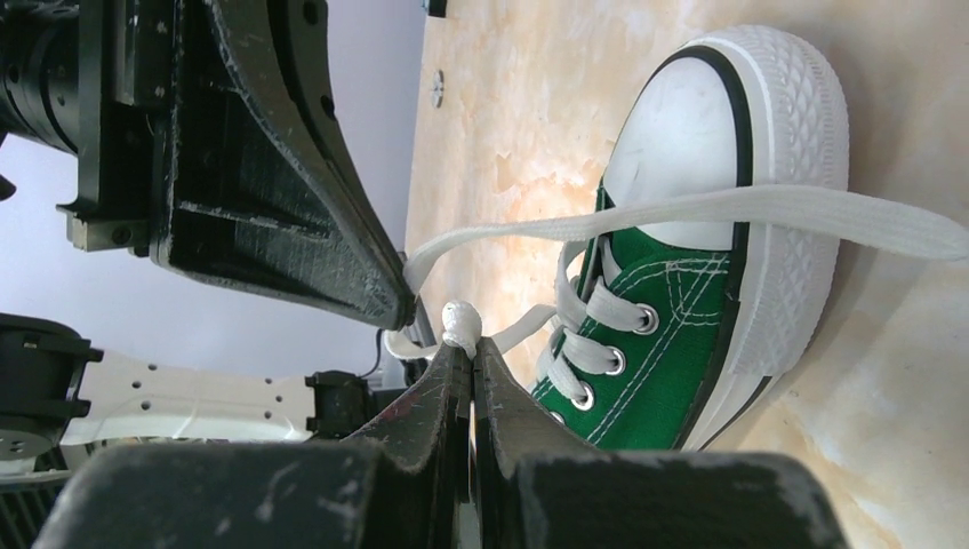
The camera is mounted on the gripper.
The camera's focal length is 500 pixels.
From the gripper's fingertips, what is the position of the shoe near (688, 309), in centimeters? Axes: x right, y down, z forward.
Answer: (6.1, -1.2, -1.0)
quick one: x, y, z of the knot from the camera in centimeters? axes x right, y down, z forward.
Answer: (-0.6, 1.2, 13.7)
